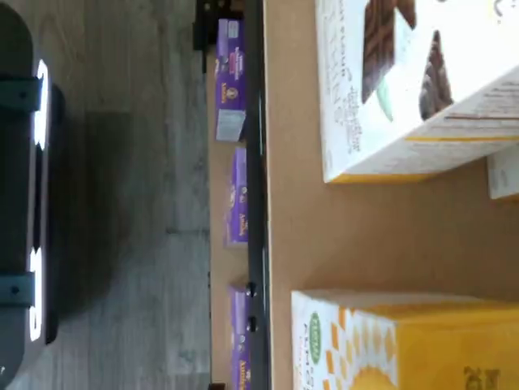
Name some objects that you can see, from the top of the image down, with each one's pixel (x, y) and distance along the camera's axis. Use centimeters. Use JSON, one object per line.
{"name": "yellow and white box", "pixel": [410, 90], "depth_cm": 15.4}
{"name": "purple box", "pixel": [230, 102], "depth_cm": 73.2}
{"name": "purple box", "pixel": [237, 218], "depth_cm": 72.2}
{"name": "yellow and white box", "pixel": [342, 340], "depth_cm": 15.7}
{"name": "purple box", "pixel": [241, 363], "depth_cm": 68.1}

